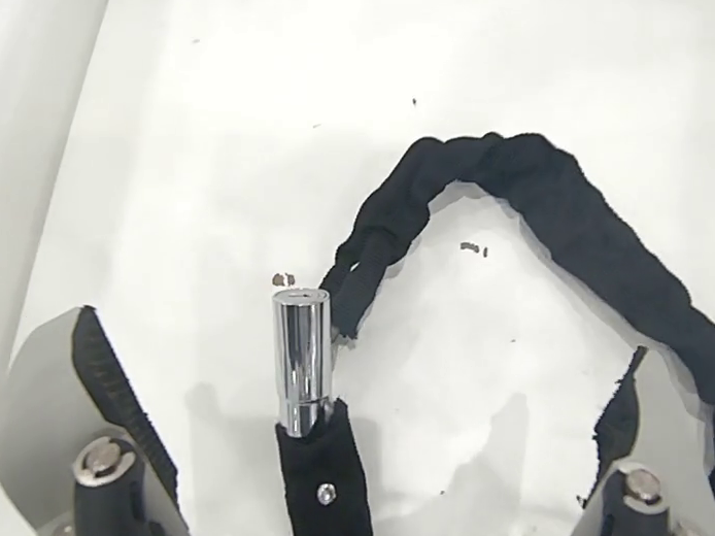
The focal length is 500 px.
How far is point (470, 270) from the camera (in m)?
0.207
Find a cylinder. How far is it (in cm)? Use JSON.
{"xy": [303, 311], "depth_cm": 15.2}
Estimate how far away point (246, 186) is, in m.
0.217
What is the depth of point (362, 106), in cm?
22.8
